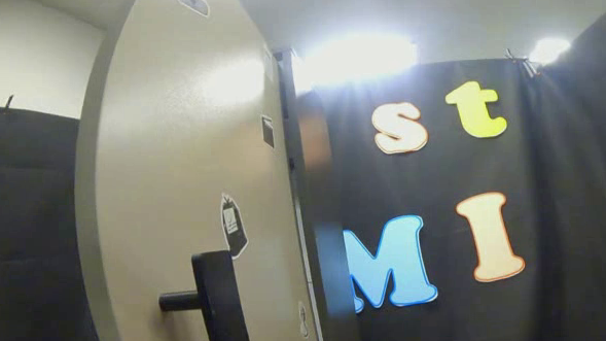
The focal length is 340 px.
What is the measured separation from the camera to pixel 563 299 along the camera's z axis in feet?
2.215

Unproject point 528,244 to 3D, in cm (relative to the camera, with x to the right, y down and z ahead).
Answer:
(66.8, 21.5, 79.3)

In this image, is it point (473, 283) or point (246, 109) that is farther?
point (473, 283)

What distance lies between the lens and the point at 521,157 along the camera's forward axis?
93.4 centimetres

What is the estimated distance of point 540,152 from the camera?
3.001 feet

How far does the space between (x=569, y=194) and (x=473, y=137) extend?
1.281 ft

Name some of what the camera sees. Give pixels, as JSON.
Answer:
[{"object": "cabinet door", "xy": [180, 268]}]

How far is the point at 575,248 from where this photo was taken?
692 mm

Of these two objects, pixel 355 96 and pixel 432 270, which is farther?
pixel 355 96

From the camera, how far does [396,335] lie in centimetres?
78.4

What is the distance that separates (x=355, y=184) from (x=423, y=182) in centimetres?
21.8

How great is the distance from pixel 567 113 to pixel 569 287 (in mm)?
639

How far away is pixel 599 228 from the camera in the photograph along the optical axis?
625mm

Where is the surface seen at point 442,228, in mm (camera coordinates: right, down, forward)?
(414, 182, 901)

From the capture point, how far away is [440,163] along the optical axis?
101.5 centimetres

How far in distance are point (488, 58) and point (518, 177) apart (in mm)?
741

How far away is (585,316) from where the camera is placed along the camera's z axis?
0.577 metres

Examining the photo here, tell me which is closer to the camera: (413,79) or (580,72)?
(580,72)
